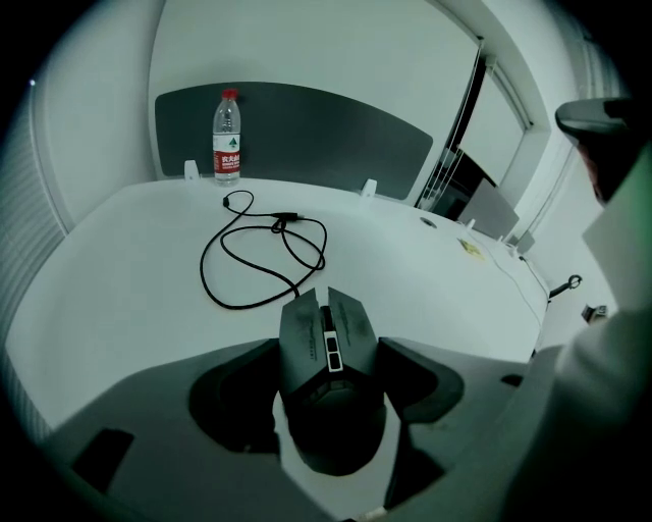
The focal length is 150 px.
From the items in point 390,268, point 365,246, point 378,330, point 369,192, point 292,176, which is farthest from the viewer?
point 369,192

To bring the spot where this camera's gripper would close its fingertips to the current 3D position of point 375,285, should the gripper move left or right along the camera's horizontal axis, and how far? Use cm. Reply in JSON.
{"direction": "right", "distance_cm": 5.6}

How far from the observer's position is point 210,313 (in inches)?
4.83

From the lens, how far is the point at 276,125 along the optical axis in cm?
28.7

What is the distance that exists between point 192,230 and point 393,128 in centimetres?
51.9

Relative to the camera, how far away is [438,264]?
281mm

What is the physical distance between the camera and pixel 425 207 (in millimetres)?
866

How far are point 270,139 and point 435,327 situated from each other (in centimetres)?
50.6

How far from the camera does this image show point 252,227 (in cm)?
22.3

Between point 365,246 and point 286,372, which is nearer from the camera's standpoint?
point 286,372

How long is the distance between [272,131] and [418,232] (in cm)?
45.2

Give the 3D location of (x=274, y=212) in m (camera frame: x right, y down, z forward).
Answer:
(-0.099, -0.093, 0.270)

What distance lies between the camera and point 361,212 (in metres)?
0.360

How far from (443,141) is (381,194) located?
0.491 meters

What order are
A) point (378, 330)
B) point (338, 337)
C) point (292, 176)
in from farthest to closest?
point (292, 176), point (378, 330), point (338, 337)

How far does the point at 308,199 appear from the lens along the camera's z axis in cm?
34.5

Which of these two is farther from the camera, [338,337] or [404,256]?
[404,256]

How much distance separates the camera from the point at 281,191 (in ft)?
1.144

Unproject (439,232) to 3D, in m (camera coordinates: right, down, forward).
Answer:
(0.357, -0.093, 0.421)

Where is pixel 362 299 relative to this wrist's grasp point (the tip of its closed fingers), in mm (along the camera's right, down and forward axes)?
(34, -9, 69)

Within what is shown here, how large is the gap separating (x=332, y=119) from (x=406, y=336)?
18.32 inches

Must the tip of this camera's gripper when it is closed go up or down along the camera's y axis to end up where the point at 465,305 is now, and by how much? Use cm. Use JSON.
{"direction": "down", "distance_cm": 2.4}

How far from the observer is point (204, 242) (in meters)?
0.181

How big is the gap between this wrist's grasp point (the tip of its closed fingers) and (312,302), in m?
0.031

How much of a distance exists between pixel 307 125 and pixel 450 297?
480 millimetres

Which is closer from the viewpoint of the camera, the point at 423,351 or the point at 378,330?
the point at 423,351

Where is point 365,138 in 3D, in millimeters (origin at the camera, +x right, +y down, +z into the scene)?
(100, -331, 337)
